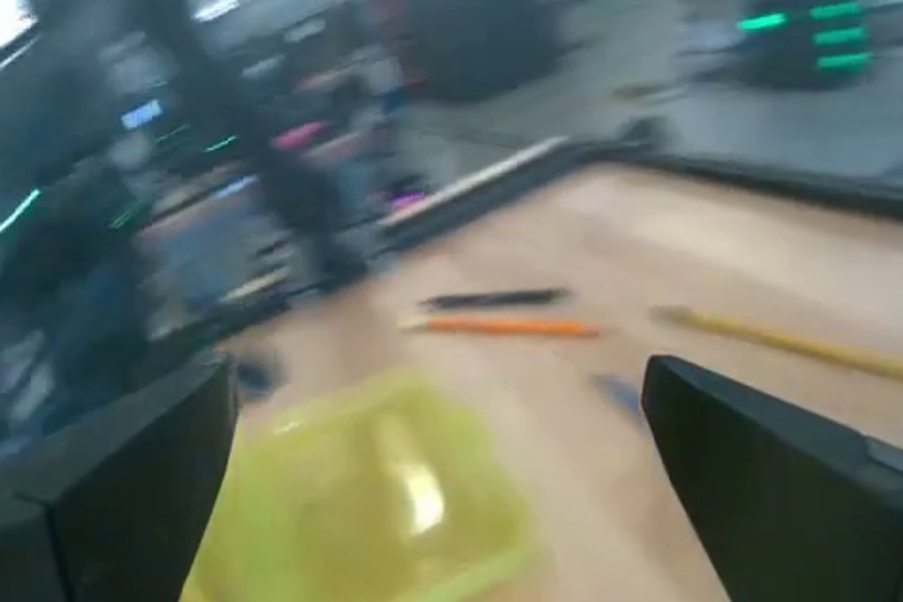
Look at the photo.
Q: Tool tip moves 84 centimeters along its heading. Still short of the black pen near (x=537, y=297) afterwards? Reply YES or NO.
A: NO.
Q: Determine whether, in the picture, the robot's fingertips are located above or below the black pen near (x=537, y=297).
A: Below.
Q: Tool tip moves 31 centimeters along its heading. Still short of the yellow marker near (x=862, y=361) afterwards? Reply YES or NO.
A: NO.
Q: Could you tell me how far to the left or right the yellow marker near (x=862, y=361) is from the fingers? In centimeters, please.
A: Right: 23.8 centimeters.
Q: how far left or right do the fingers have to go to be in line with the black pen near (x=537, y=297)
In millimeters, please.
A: Right: 111 millimeters.
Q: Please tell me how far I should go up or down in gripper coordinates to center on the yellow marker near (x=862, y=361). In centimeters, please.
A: Down: 10.1 centimeters.
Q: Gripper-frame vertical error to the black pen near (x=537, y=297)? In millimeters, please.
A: Down: 148 millimeters.
